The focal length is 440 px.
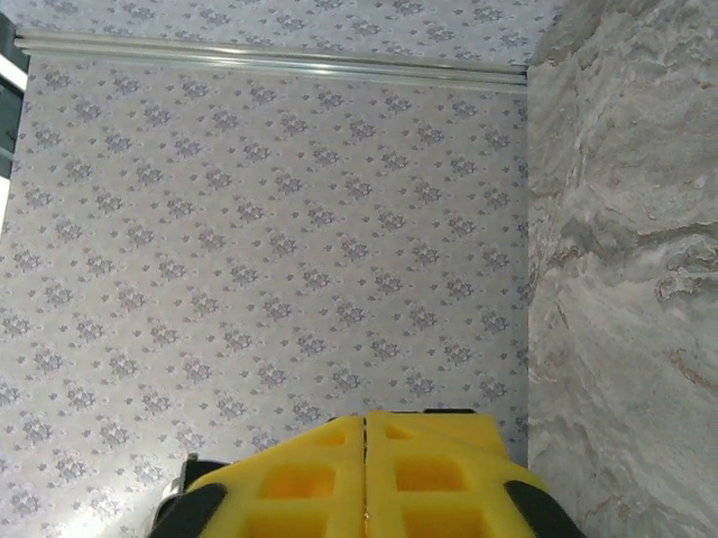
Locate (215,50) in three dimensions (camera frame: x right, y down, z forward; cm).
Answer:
(-27.5, -41.6, 82.6)

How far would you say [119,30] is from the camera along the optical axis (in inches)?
31.39

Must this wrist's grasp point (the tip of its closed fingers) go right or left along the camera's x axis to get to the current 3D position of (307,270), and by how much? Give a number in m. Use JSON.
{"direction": "left", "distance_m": 0.096}

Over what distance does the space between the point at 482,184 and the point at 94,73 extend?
776 millimetres

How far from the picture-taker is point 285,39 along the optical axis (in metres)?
0.797

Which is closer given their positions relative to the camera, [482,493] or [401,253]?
[482,493]

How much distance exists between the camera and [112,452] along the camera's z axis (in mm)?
740

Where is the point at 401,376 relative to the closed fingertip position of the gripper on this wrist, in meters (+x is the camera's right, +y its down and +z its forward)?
(0.070, 0.152, 0.676)

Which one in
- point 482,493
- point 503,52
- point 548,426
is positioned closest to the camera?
point 482,493

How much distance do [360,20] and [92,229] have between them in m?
0.605

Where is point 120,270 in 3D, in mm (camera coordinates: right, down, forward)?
(-433, 2, 786)

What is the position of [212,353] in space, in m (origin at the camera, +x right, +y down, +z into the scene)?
(-0.260, 0.148, 0.768)

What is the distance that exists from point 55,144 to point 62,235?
17.9cm

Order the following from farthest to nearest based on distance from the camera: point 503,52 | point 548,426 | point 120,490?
point 503,52 > point 120,490 > point 548,426

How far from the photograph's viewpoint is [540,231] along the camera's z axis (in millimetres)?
688

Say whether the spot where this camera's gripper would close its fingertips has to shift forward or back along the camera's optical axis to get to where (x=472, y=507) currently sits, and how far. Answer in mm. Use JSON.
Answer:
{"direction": "back", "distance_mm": 34}

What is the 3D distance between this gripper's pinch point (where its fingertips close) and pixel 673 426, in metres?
0.415

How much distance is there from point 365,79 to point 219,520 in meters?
0.886

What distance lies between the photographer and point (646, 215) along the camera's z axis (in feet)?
1.433

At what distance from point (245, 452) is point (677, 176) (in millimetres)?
719

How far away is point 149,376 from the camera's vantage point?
0.760 m

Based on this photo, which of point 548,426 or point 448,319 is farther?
point 448,319

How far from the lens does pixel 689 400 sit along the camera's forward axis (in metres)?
0.369

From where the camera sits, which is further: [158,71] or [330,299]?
[158,71]

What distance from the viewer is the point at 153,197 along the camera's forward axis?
807mm

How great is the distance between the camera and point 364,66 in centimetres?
83.1

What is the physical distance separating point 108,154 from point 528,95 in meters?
0.777
